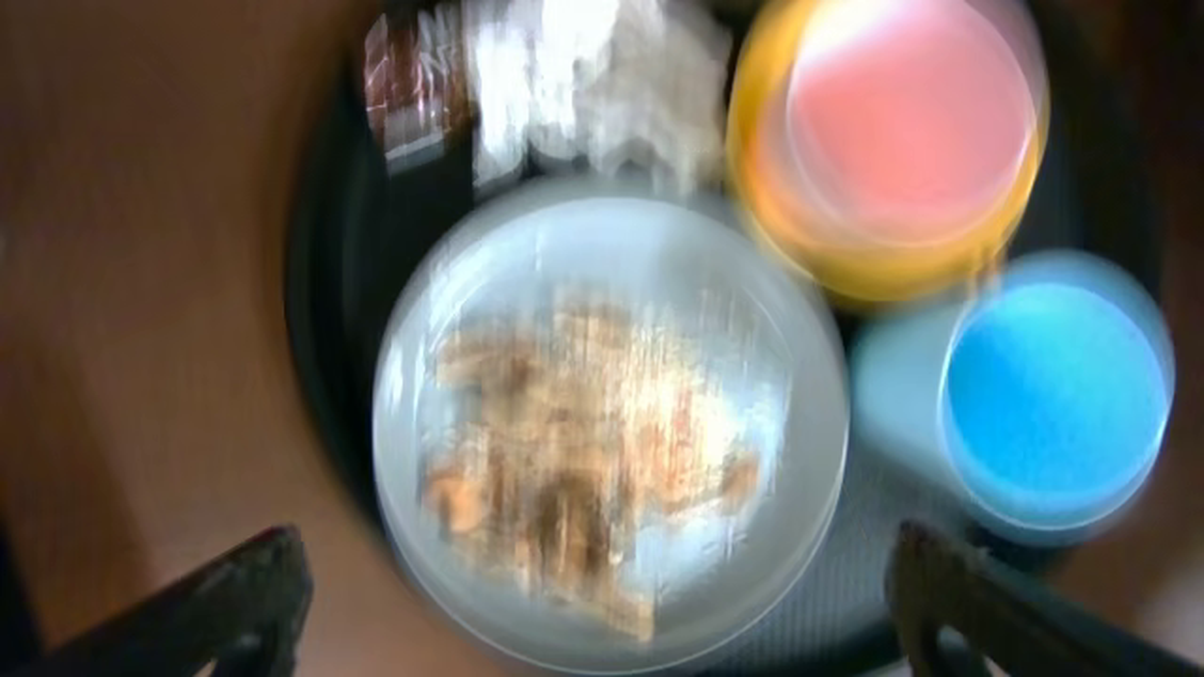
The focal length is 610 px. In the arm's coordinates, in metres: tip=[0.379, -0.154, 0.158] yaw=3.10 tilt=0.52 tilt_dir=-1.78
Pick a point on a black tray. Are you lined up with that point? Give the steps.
Black tray: pixel (369, 217)
Where the gripper would land: (564, 443)
Error right in the image ≈ -0.082 m
Error up in the image ≈ 0.092 m
Image right, in the arm's axes = (cos(yaw), sin(yaw)) = (cos(3.10), sin(3.10)) = (-0.999, 0.042)
Image up, in the arm's axes = (-sin(yaw), cos(yaw)) = (-0.042, -0.999)
Move = error right × image right + error up × image up = -0.082 × (-0.999, 0.042) + 0.092 × (-0.042, -0.999) = (0.078, -0.095) m
Goal = tip + move = (0.379, -0.154) + (0.078, -0.095) = (0.457, -0.249) m
Length of the move = √(0.078² + (-0.095)²) = 0.123 m
Lined up (within 0.02 m)? 0.123 ≥ 0.02, so no
